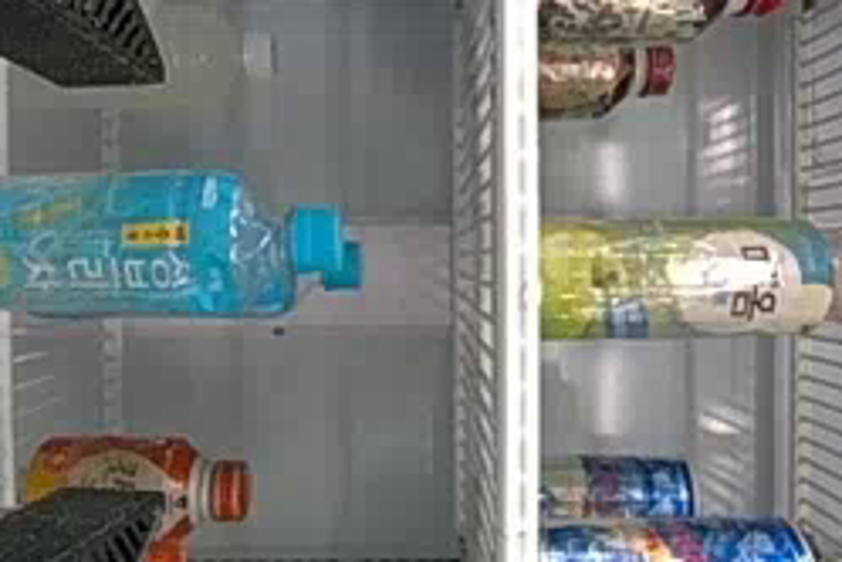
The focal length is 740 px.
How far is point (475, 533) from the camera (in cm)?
49.0
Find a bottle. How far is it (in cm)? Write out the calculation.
Location: (147, 242)
Edges: (106, 177), (106, 313)
Apparent size = 313 - 177 = 136 px
Actual size ≈ 6.1 cm
Distance from the camera = focal length * actual size / apparent size = 740 * 6.1 / 136 = 33.2 cm
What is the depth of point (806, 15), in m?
0.587
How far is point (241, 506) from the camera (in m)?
0.462
